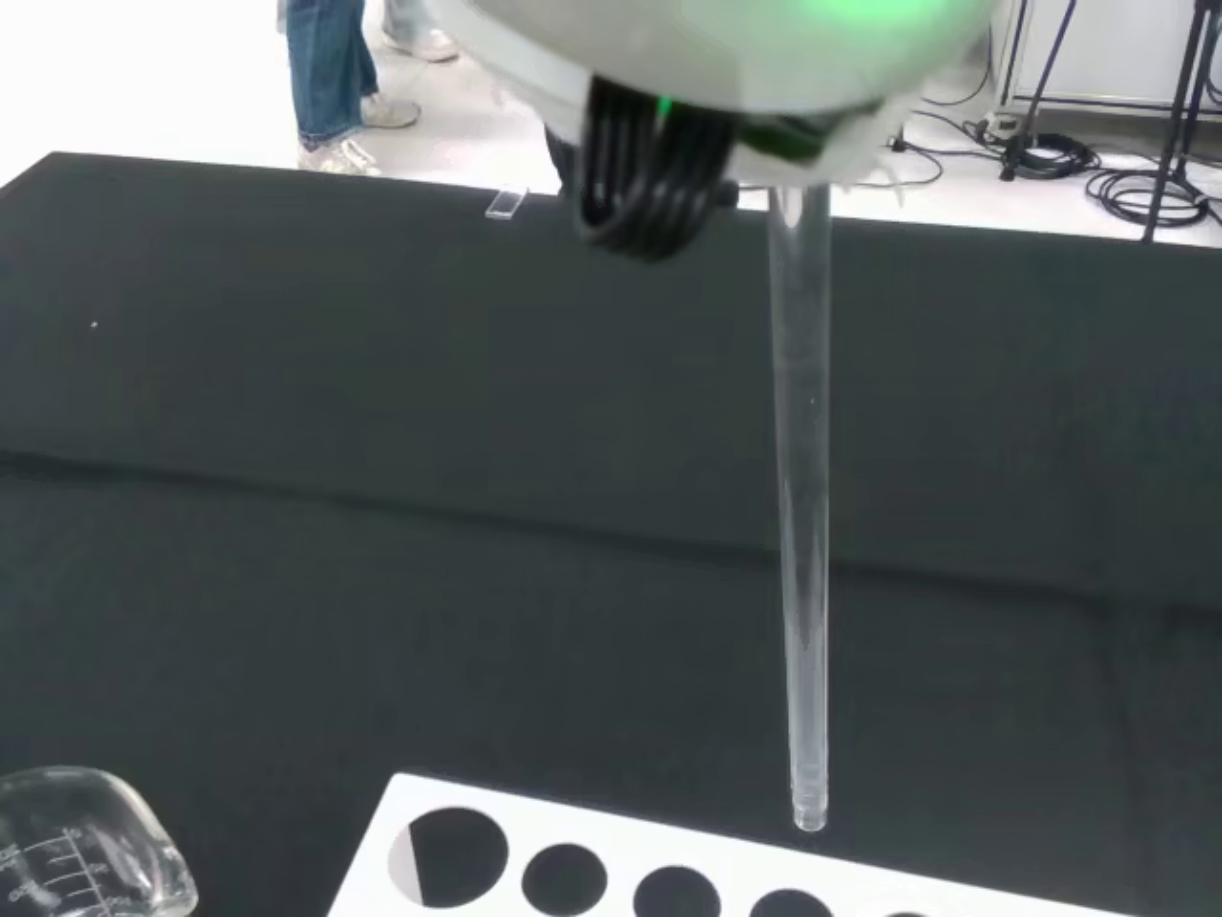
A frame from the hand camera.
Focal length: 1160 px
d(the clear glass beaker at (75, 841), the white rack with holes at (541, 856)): 13 centimetres
